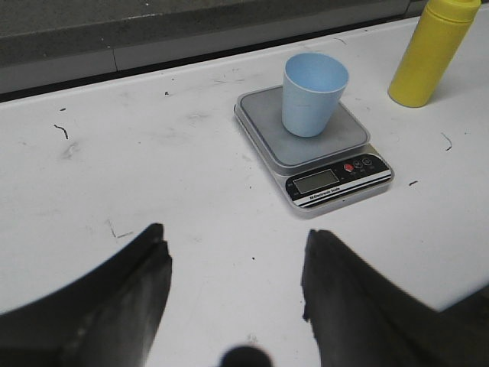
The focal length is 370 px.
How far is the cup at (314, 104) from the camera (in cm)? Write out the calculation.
Real size: about 10.0 cm
Endpoints: (313, 135), (316, 52)
Size in pixels = sqrt((316 - 313)^2 + (135 - 52)^2) = 83 px
Depth = focal length * real size / size in pixels = 370 * 10.0 / 83 = 44.6 cm
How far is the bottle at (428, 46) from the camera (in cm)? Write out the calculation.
Real size: about 6.1 cm
Endpoints: (412, 38), (451, 58)
Size in pixels = sqrt((451 - 412)^2 + (58 - 38)^2) = 44 px
Depth = focal length * real size / size in pixels = 370 * 6.1 / 44 = 51.3 cm
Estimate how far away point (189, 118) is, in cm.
54.4
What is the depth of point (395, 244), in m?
0.430
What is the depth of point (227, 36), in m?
0.628
